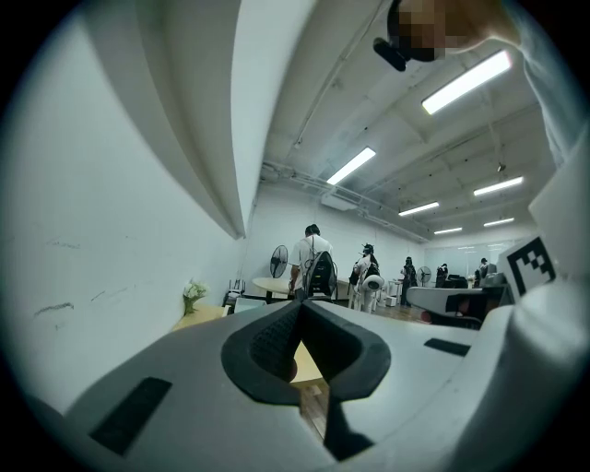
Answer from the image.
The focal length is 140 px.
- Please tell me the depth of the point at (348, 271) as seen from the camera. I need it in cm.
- Its depth is about 412.9 centimetres.
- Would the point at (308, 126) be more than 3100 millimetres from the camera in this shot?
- No.
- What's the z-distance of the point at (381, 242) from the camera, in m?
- It's 4.706 metres away.
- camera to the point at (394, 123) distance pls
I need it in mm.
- Looks like 1624 millimetres.
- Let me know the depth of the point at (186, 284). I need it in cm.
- About 59.2 centimetres from the camera.
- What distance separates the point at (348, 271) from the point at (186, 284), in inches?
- About 167.8 inches apart.
